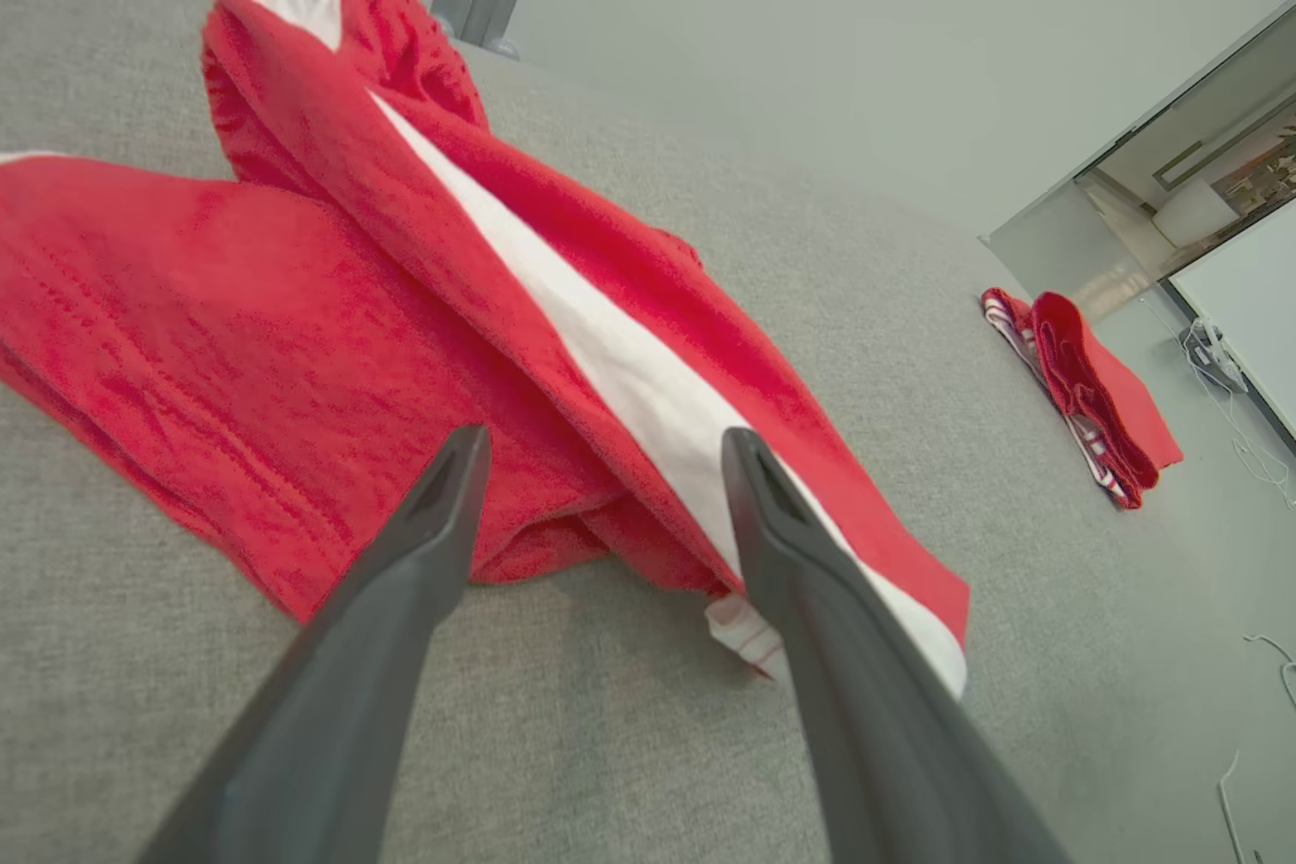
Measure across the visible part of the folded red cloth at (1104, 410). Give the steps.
Real size ≈ 14.5 cm
Edge pixels: (1032, 303), (1155, 486)
Size in pixels = √((1155 - 1032)² + (486 - 303)²) = 220 px
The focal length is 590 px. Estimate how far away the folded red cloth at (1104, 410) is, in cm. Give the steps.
Depth = focal length · real size / size in pixels = 590 · 14.5 / 220 = 38.9 cm
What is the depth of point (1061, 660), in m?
0.266
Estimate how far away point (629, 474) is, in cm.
11.8
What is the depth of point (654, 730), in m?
0.154
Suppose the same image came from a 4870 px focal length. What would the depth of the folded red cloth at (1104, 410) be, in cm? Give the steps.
Depth = focal length · real size / size in pixels = 4870 · 14.5 / 220 = 321.0 cm
